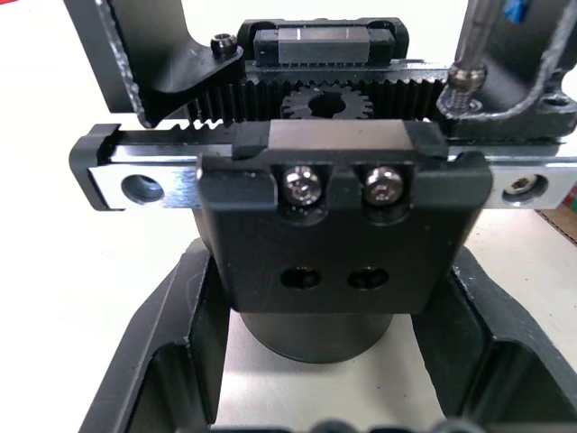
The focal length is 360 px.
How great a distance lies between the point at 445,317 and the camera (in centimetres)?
6.7

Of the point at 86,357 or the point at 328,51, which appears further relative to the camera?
the point at 86,357

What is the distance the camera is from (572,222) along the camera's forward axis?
122mm

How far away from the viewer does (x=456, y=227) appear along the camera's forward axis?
0.162 feet

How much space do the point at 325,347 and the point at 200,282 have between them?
34 millimetres

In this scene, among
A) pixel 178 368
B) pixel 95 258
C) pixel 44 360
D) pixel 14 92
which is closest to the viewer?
pixel 178 368

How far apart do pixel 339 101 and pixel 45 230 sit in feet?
0.381

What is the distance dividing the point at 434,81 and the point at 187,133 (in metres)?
0.047

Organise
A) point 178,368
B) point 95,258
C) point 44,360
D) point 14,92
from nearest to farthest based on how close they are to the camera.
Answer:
point 178,368 → point 44,360 → point 95,258 → point 14,92

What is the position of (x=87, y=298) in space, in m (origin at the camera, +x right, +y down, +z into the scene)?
(-0.060, 0.025, 0.106)

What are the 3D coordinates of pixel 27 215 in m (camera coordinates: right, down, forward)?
(-0.097, 0.000, 0.131)

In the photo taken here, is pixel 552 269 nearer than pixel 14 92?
Yes

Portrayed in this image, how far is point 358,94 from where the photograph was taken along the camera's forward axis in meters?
0.064

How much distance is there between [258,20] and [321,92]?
2.5 centimetres

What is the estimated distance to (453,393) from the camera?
64 mm

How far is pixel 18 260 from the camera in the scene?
0.116m

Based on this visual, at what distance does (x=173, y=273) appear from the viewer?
6.8 centimetres

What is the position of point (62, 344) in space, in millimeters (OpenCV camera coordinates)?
(-62, 35, 96)

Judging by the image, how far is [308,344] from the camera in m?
0.079

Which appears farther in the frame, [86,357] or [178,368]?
[86,357]

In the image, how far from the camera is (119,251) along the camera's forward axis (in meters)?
0.117

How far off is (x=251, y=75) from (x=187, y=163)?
0.026m
